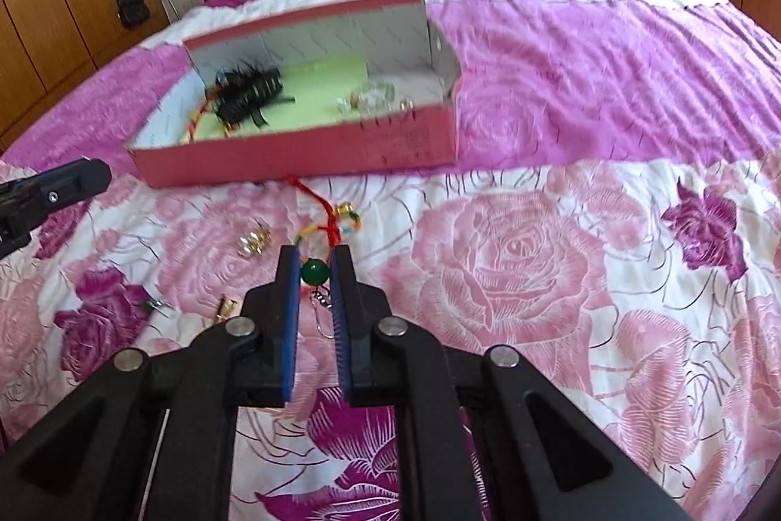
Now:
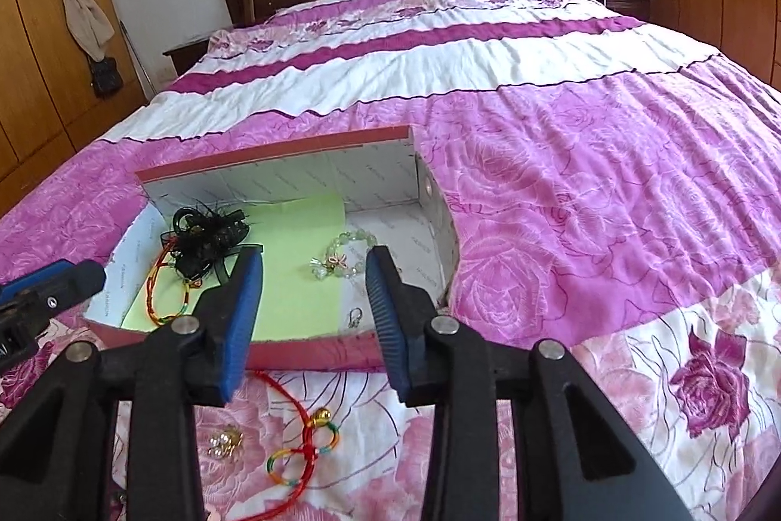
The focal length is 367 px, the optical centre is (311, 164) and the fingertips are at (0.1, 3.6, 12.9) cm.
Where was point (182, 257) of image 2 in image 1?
[223, 104]
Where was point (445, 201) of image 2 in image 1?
[453, 56]
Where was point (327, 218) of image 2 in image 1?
[351, 76]
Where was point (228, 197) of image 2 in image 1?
[266, 60]
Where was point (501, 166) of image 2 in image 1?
[504, 43]
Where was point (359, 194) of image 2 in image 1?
[379, 56]
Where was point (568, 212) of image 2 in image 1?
[561, 75]
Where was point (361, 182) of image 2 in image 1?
[381, 45]
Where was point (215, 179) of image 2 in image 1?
[255, 43]
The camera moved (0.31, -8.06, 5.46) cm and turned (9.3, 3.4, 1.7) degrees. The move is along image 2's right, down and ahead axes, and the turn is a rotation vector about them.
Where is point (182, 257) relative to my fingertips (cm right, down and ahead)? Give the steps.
Same point in image 1: (223, 104)
Lens distortion: too large to triangulate
Estimated depth: about 30.1 cm
Right of the camera: about -11.4 cm
Down from the camera: about 8.2 cm
Offset = (right, down, depth) - fingertips = (-11.4, 8.2, 30.1) - (0.1, 3.6, 12.9) = (-11.5, 4.6, 17.2) cm
If I closed now, would that point be between the fingertips? no
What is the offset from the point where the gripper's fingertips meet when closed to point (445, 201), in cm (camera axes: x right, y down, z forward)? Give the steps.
Same point in image 1: (453, 56)
Lens distortion: too large to triangulate
Estimated depth: about 24.3 cm
Right of the camera: about 9.3 cm
Down from the camera: about 2.6 cm
Offset = (right, down, depth) - fingertips = (9.3, 2.6, 24.3) - (0.1, 3.6, 12.9) = (9.2, -1.0, 11.4) cm
If I closed now, would that point be between the fingertips? no
